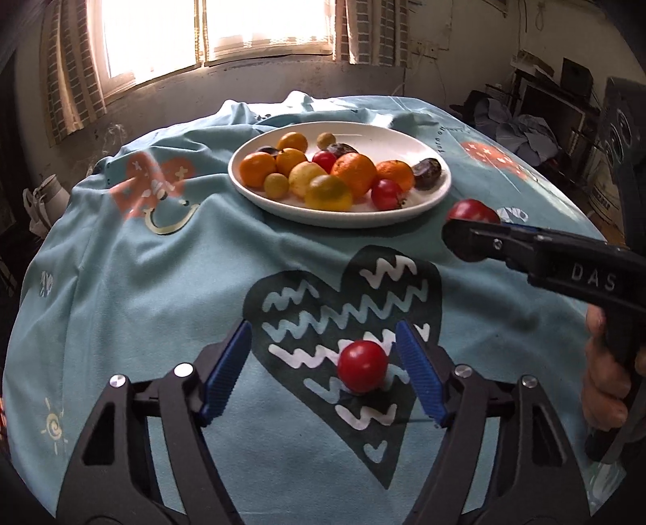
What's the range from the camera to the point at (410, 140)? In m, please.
Maybe 0.312 m.

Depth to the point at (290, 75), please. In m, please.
Estimated at 0.839 m.

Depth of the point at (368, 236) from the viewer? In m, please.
I'd say 0.203 m.

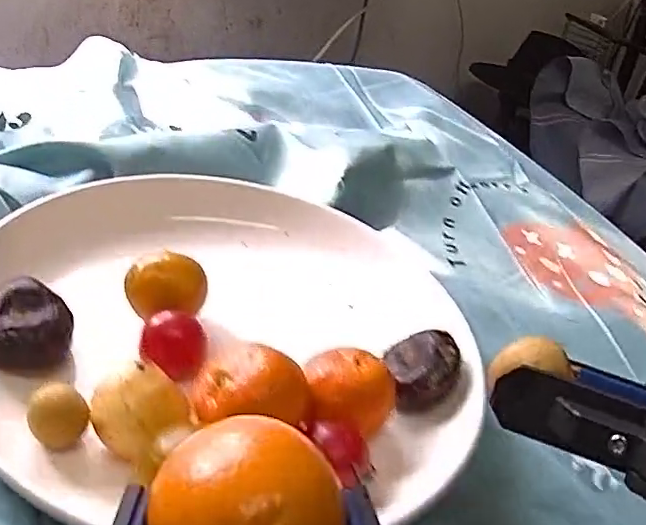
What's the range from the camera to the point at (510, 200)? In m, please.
Maybe 0.507 m.

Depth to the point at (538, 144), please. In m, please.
Estimated at 1.129 m.

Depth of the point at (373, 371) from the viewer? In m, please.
I'd say 0.257 m.

